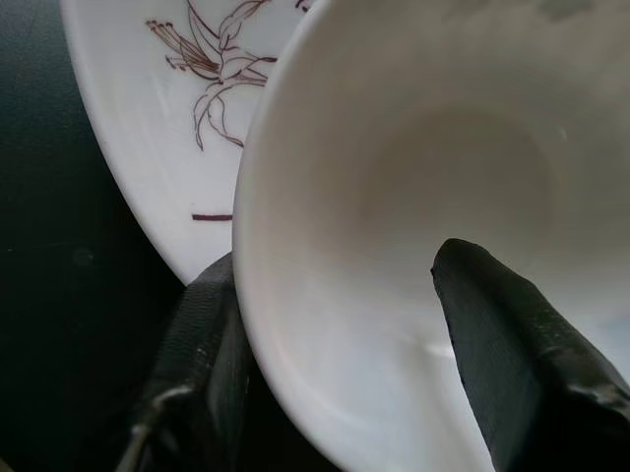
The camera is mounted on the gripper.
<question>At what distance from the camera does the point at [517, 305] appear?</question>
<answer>Approximately 6.8 cm.</answer>
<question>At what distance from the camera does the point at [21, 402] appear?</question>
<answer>Approximately 9.4 cm.</answer>
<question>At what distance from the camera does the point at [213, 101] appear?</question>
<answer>Approximately 10.8 cm.</answer>
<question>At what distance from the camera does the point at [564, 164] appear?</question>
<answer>Approximately 12.0 cm.</answer>
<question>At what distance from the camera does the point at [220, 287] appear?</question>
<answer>Approximately 7.4 cm.</answer>
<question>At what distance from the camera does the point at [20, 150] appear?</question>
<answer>Approximately 9.7 cm.</answer>
